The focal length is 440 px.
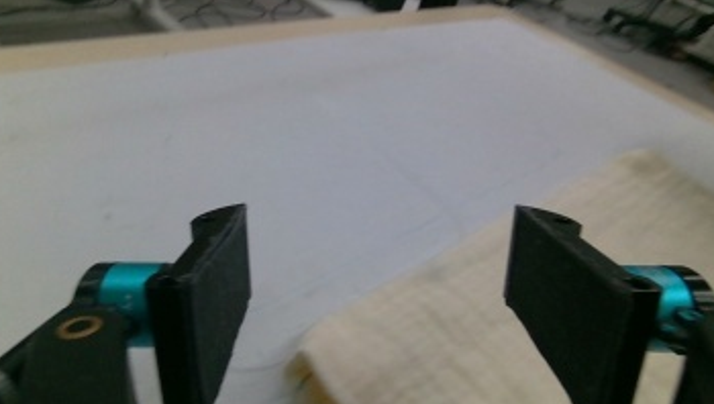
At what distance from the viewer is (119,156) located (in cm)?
21.4

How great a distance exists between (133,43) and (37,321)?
0.720ft

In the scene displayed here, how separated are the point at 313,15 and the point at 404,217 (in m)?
2.141

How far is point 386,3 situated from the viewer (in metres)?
2.204

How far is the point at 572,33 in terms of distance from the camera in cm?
279.4

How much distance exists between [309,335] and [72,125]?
0.559 ft

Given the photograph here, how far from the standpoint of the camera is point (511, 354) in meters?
0.178

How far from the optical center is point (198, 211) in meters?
0.198

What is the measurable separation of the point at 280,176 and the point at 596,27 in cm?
341.0

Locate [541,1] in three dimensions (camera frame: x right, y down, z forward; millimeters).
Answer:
(1298, -1417, 3219)

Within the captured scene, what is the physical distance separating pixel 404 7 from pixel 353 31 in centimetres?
202.3

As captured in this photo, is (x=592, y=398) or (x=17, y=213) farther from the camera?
(x=17, y=213)

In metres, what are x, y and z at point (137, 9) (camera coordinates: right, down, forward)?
(-0.869, -0.763, 1.728)

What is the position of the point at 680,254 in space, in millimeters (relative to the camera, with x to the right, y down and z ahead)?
(179, 29, 252)

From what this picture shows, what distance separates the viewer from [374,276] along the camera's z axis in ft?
0.630

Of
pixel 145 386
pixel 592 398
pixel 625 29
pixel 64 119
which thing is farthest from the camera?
pixel 625 29

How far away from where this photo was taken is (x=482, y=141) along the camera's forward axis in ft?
0.981

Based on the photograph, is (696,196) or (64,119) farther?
(696,196)

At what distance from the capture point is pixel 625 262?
0.236 meters

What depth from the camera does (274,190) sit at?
219mm

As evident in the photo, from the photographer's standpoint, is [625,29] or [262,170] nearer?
[262,170]

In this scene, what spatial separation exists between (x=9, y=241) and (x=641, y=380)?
0.845ft

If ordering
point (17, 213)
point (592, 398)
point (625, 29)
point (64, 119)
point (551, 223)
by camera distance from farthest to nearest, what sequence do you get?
point (625, 29) > point (64, 119) > point (17, 213) > point (551, 223) > point (592, 398)
